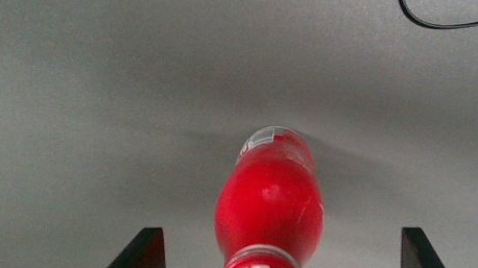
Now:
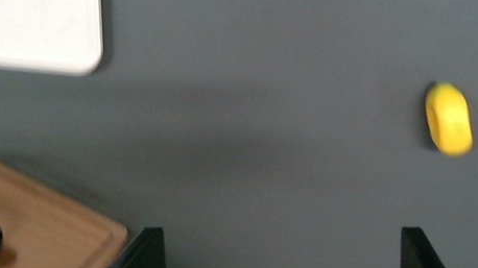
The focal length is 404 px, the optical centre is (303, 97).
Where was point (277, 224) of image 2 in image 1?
out of view
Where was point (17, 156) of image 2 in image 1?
out of view
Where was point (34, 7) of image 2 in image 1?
out of view
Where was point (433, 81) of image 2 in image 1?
out of view
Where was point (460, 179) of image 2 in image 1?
out of view
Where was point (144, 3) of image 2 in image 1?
out of view
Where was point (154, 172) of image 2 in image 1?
out of view
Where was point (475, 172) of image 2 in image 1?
out of view
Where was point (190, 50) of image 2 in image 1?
out of view
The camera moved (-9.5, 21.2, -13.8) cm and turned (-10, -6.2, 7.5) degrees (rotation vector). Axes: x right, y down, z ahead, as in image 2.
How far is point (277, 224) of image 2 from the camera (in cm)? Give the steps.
Same point in image 1: out of view, so can't triangulate
Depth by eye: about 54.5 cm
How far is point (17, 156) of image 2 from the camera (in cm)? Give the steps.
Same point in image 1: out of view, so can't triangulate
Depth by eye: about 52.9 cm
